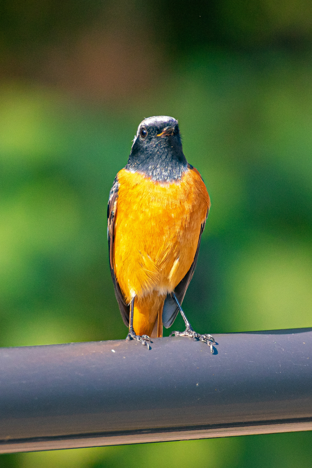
Operator: Find the true width of the bird at pixel [156, 231]. Report lengths in centimeters.
Robot: 4.4 centimetres
